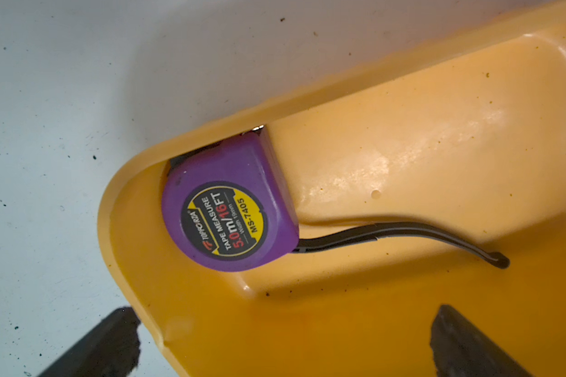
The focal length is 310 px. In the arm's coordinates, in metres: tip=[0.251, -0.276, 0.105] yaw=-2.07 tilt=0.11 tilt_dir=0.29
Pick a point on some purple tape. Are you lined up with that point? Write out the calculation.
Purple tape: pixel (231, 209)
Going straight down, the gripper lands at: (298, 171)
Error right in the picture: about -0.033 m
Error up in the picture: about -0.007 m
Picture right, in the arm's axes = (cos(yaw), sin(yaw)) = (cos(-2.07), sin(-2.07)) = (-0.479, -0.878)
Picture up, in the arm's axes = (-sin(yaw), cos(yaw)) = (0.878, -0.479)
Move = error right * picture right + error up * picture up = -0.033 * (-0.479, -0.878) + (-0.007) * (0.878, -0.479) = (0.010, 0.032) m
New position = tip + move = (0.251, -0.276) + (0.010, 0.032) = (0.261, -0.244) m
Length of the move = sqrt(0.010^2 + 0.032^2) = 0.034 m
Lined up (within 0.02 m)? 0.034 >= 0.02, so no
